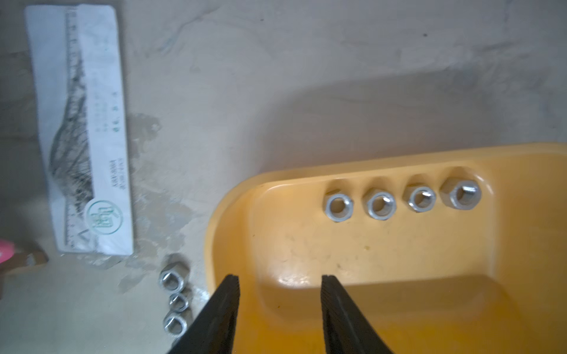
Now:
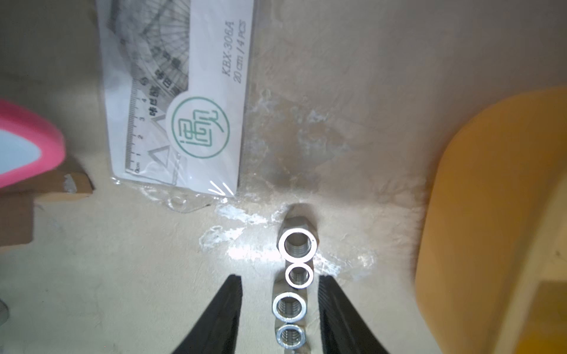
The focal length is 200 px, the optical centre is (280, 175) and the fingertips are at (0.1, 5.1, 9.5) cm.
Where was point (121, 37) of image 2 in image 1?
[56, 176]
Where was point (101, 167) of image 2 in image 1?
[51, 246]
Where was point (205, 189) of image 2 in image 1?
[114, 252]
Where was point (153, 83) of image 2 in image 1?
[77, 195]
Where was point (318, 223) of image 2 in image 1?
[189, 265]
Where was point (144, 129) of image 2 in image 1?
[75, 220]
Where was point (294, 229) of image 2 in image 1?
[168, 272]
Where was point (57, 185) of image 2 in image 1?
[22, 262]
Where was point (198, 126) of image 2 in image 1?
[102, 216]
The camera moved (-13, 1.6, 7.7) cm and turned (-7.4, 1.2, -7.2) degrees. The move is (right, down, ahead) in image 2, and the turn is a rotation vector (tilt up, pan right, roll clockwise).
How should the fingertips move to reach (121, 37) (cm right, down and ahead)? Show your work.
Match in image 1: (56, 176)
Lens distortion: small, but non-square pixels can throw off triangulation
Depth by eye ≈ 10.4 cm
Right of the camera ≈ -8.3 cm
Down from the camera ≈ -6.7 cm
Offset = (right, down, depth) - fingertips = (-8.3, -6.7, 10.4) - (0.1, 5.1, 9.5) = (-8.4, -11.8, 0.9) cm
Between the fingers? no
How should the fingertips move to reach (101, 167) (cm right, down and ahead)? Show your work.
Match in image 1: (51, 246)
Lens distortion: small
With the camera's turn undone = (51, 246) rotated by (7.4, -1.2, 7.2) degrees = (42, 191)
Shift in x = 42 - 101 = -59 px
Pixels from centre = 42 - 280 = -238 px
Depth = (focal length * move right - pixels from centre * move ahead) / shift = (200 * (-13) - (-238) * 7.7) / (-59) = (-2600 - (-1832.6)) / (-59) = -767.4 / (-59) = 13.0 cm
Right of the camera = (x - centre x) * depth / focal length = (101 - 280) * 13.0 / 200 = -11.6 cm
Down from the camera = (y - centre y) * depth / focal length = (167 - 175) * 13.0 / 200 = -0.5 cm
Offset = (right, down, depth) - fingertips = (-11.6, -0.5, 13.0) - (0.1, 5.1, 9.5) = (-11.7, -5.6, 3.5) cm
Between the fingers? no
